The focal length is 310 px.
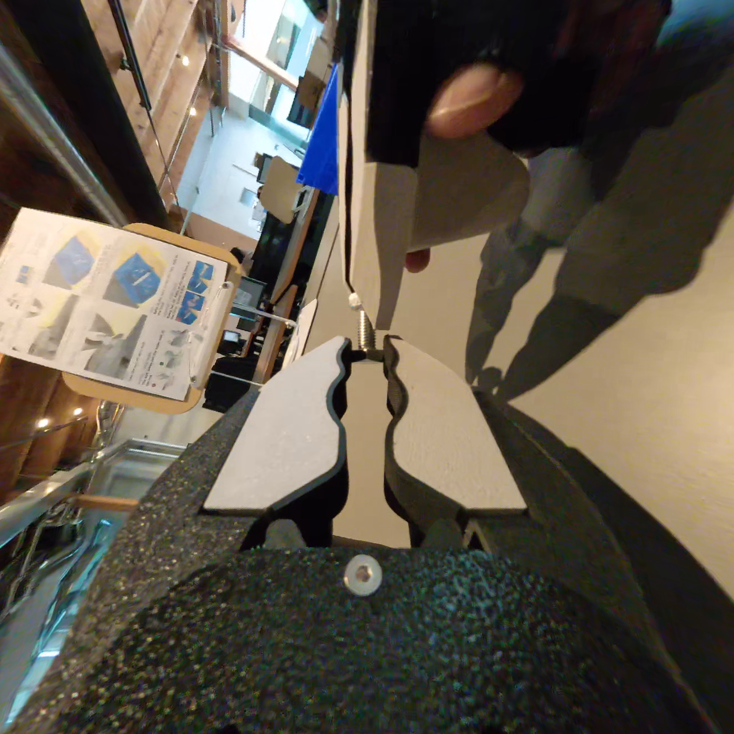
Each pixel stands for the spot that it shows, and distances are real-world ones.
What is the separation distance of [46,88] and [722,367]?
4.446 m

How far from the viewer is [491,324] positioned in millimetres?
157

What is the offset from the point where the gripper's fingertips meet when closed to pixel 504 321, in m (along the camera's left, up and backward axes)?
(-0.067, 0.012, -0.005)

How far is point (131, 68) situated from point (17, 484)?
19.458ft

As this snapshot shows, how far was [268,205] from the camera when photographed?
1.892 meters

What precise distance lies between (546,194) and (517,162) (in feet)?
0.211

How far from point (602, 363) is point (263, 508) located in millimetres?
113

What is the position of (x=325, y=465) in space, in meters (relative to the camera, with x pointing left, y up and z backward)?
(0.010, -0.023, -0.072)

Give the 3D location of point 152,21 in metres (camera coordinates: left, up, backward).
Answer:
(3.108, 5.001, -4.459)

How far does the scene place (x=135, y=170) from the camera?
3.589 meters

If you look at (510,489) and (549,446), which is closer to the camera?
(510,489)

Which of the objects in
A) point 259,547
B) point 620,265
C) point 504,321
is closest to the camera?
point 259,547

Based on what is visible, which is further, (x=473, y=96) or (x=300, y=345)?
(x=300, y=345)

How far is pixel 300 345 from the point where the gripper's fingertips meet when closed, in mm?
452

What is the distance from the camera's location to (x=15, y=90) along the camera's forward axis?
6.779 feet

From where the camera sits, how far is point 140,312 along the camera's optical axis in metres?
0.579

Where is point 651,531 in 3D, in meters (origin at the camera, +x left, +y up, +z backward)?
(-0.075, -0.043, -0.081)

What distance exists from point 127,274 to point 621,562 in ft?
2.476

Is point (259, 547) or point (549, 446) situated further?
point (549, 446)

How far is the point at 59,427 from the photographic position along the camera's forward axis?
475.1 centimetres

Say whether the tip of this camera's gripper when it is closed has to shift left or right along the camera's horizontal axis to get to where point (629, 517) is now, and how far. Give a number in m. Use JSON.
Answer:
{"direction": "right", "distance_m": 0.073}

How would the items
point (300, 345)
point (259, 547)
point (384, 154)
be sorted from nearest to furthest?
point (259, 547), point (384, 154), point (300, 345)

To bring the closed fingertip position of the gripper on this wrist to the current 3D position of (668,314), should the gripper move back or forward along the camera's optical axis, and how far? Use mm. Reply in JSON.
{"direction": "back", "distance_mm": 52}

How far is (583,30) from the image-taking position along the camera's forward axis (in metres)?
0.087

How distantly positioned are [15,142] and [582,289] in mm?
5199

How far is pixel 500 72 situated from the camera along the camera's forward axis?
7.3 centimetres

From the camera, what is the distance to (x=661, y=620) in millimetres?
75
